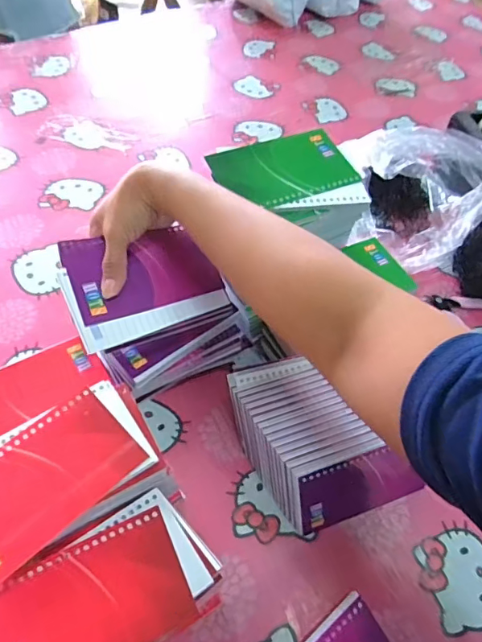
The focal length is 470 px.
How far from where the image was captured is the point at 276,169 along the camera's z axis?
17.52 inches

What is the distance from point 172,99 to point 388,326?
2.387 ft

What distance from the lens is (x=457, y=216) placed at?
1.879 feet

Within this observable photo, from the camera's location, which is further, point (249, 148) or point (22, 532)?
point (249, 148)

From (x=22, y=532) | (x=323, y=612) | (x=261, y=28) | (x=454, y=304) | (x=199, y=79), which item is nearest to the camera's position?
(x=22, y=532)

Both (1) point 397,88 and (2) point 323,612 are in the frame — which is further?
(1) point 397,88

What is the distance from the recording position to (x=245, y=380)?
440 mm

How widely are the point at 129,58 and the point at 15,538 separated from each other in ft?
2.950

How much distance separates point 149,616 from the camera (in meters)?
0.324

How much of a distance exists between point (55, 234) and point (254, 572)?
19.11 inches

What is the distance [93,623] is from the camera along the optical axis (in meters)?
0.322

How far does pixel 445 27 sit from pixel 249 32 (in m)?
0.475

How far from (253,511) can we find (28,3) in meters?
1.677

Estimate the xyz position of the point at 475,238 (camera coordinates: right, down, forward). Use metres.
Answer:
(0.307, -0.107, 0.604)

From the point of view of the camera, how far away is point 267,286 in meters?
0.326

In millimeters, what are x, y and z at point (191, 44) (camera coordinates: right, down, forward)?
(-99, -560, 984)

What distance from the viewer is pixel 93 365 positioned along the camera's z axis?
43.9 centimetres

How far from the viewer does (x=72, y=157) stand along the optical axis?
2.464ft

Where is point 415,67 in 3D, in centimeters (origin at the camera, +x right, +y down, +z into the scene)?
(36.3, -52.5, 97.7)

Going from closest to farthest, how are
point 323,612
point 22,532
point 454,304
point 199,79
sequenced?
point 22,532 < point 323,612 < point 454,304 < point 199,79

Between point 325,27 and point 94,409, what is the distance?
1057 millimetres

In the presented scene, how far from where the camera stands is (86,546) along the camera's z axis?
34.1cm

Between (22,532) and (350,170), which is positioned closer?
(22,532)
